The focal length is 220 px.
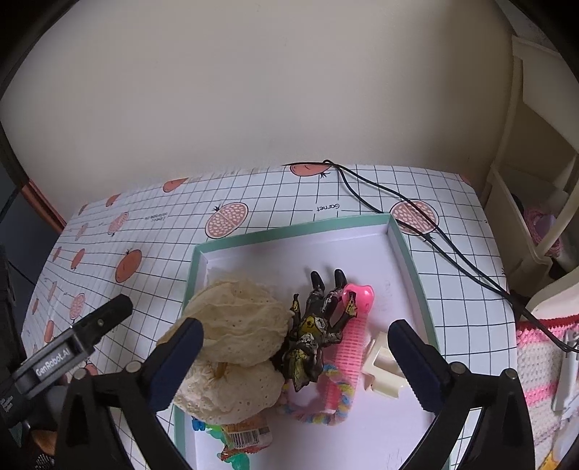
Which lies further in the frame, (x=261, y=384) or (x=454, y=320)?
(x=454, y=320)

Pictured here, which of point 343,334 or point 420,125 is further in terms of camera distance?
point 420,125

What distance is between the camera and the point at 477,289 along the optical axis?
0.18 m

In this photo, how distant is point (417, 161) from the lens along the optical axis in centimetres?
32.9

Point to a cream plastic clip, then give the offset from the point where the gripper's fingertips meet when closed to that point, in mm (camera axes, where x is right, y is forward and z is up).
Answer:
(381,365), offset (69, 19, -52)

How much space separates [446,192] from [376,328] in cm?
23.0

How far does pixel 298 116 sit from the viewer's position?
329 millimetres

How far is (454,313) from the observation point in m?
0.17

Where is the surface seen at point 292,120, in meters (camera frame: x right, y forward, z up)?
(0.001, 0.336, 0.229)

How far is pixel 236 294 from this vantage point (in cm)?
15.9

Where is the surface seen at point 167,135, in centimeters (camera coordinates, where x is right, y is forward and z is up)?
(-25.6, 35.8, 24.3)

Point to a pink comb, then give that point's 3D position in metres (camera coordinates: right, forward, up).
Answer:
(349, 343), at (0.046, 0.166, -0.073)

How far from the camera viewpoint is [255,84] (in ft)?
0.95

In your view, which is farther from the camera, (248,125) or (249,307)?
(248,125)

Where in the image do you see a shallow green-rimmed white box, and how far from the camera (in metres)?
(398, 236), 0.211 metres

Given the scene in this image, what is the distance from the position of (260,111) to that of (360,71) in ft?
0.60

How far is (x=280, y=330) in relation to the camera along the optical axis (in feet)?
0.48

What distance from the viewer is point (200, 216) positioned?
0.32 meters

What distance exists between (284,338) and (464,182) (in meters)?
0.35

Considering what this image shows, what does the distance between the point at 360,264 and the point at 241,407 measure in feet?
0.57
